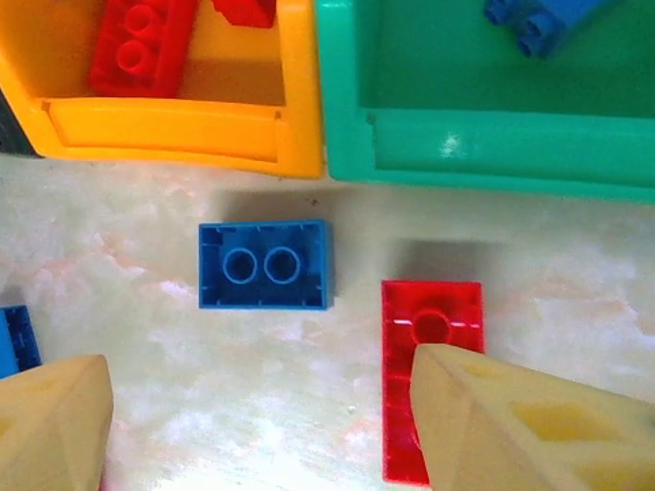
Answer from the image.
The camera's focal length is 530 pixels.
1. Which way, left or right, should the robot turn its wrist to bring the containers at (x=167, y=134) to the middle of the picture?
Left.
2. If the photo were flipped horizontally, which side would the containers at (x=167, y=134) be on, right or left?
Right.
